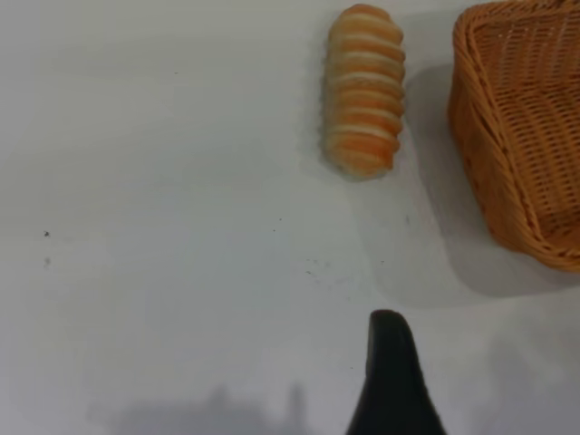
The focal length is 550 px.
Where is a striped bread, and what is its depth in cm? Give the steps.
Position in the image: (365, 70)
Opposite edges: (326, 89), (404, 91)
Size in pixels = sqrt((404 - 326)^2 + (91 - 89)^2) = 78 px
True size ≈ 6.1 cm
Depth = focal length * true size / size in pixels = 550 * 6.1 / 78 = 43.0 cm
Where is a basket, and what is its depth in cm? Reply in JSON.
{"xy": [514, 103], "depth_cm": 47.6}
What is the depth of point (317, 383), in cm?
39.5
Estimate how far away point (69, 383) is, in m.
0.374
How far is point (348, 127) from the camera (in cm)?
41.9
